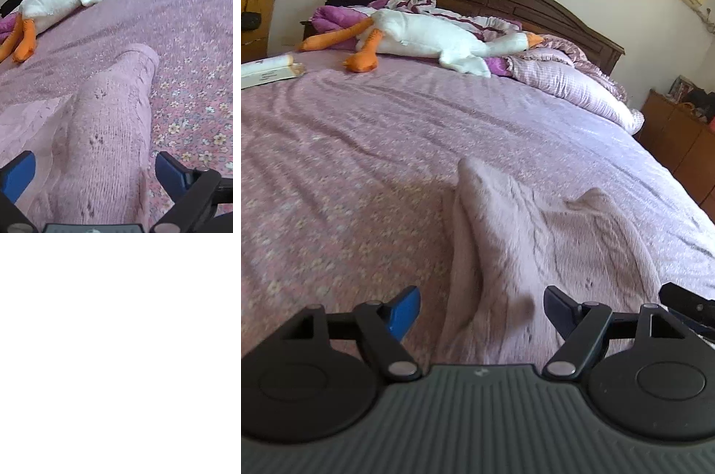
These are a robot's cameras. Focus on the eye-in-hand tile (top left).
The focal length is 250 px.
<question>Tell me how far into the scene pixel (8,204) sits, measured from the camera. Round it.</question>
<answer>7 cm</answer>
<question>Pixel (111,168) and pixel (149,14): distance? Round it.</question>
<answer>42 cm</answer>
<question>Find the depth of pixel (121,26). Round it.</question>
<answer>52 cm</answer>
